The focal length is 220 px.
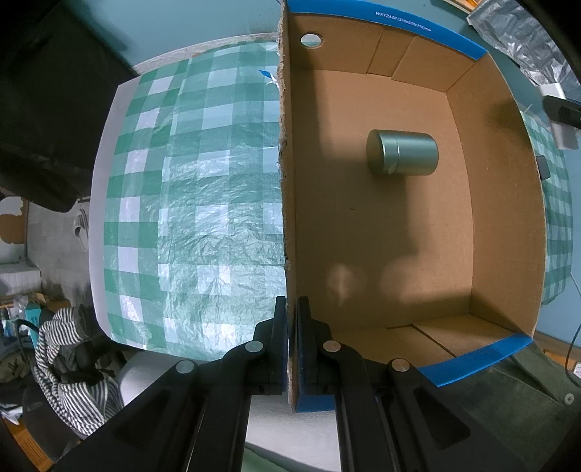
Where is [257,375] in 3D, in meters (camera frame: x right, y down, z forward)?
(-0.011, 0.047, 0.069)

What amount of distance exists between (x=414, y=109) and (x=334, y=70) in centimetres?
10.7

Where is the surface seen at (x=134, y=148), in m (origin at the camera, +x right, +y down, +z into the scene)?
(-0.195, -0.121, 0.212)

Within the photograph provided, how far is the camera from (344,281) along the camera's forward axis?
206 millimetres

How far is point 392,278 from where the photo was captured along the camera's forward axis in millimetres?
205

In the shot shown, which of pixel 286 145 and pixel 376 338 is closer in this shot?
pixel 286 145

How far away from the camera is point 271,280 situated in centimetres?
20.8

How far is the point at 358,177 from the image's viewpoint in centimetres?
20.5

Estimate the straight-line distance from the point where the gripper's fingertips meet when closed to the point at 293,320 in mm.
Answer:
19

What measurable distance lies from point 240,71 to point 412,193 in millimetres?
247

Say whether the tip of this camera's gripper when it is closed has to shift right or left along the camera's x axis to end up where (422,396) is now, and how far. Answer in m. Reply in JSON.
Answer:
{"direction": "right", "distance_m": 0.044}

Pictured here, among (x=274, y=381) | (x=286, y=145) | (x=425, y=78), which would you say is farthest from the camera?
(x=425, y=78)

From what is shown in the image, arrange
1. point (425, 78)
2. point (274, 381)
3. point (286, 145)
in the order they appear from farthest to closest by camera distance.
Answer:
1. point (425, 78)
2. point (286, 145)
3. point (274, 381)

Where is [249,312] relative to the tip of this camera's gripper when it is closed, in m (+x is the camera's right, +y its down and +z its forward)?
(-0.039, 0.032, 0.078)

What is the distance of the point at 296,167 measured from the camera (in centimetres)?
20.7

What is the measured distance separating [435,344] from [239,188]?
23.9 centimetres

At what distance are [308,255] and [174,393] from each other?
6.63 inches

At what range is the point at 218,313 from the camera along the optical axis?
0.686 ft

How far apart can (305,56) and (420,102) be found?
5.98 inches

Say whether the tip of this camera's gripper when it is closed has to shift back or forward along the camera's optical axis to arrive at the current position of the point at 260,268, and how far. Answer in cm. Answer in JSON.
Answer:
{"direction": "forward", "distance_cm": 7.8}

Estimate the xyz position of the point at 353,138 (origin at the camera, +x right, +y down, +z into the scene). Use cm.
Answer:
(6.7, -11.0, 20.5)

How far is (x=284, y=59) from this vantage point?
3.98 inches

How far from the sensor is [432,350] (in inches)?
5.78

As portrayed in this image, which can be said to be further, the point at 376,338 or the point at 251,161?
the point at 251,161

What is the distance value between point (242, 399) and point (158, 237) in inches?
8.33

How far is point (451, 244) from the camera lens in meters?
0.203

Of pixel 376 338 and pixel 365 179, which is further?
pixel 365 179
